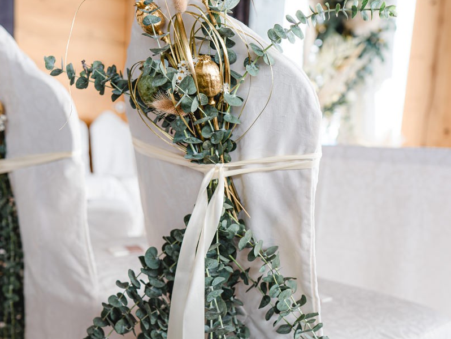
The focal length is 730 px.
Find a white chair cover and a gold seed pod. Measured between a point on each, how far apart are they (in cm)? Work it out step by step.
White chair cover: pixel (57, 279), depth ≈ 145.2 cm
Gold seed pod: pixel (208, 77), depth ≈ 93.3 cm
Offset across the image ≈ 41.9 cm
Depth offset = 145.2 - 93.3 = 51.9 cm
Straight-line distance = sqrt(offset across the image^2 + depth offset^2) = sqrt(41.9^2 + 51.9^2) = 66.7 cm
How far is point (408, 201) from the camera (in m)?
1.84
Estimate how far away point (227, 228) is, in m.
1.00
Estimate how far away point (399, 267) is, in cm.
188.5
